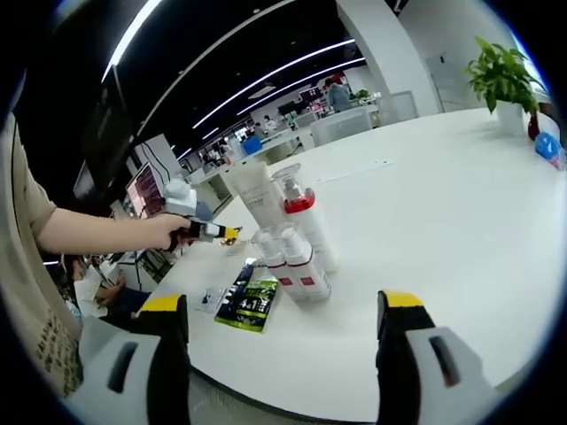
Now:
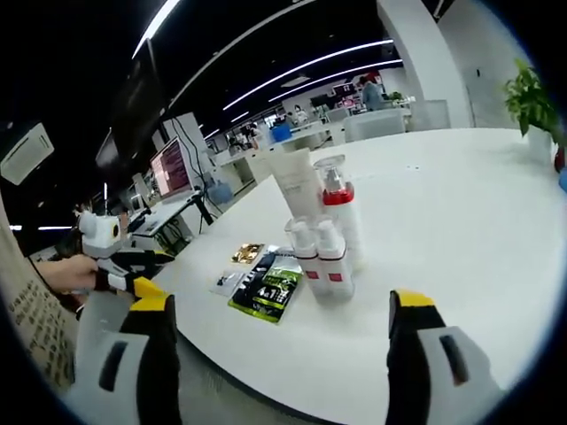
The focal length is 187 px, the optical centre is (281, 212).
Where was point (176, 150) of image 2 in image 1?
[149, 175]
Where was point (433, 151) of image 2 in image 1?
[401, 143]
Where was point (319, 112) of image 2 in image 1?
[288, 119]
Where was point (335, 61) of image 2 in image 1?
[299, 67]
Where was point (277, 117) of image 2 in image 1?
[247, 129]
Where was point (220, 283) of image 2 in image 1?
[205, 301]
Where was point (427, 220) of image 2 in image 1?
[398, 211]
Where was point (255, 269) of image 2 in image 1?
[236, 283]
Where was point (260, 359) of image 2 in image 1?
[251, 367]
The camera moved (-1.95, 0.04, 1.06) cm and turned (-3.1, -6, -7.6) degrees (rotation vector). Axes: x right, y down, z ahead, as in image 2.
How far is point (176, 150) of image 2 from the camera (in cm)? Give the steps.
In image 1: (149, 175)
Lens distortion: too large to triangulate
Depth by eye ~ 60.3 cm
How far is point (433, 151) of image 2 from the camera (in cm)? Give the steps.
In image 1: (401, 143)
Lens distortion: too large to triangulate
Depth by eye ~ 47.6 cm
